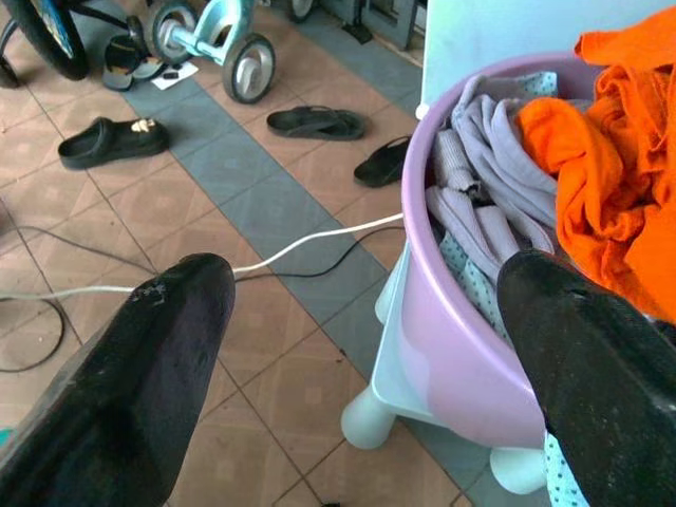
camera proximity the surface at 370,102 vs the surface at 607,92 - the surface at 607,92
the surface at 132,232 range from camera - 96.6 cm
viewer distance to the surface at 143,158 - 106.2 cm
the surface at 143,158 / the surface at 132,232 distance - 21.4 cm
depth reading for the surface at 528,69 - 35.0 cm
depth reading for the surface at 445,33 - 40.1 cm
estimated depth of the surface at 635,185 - 24.1 cm
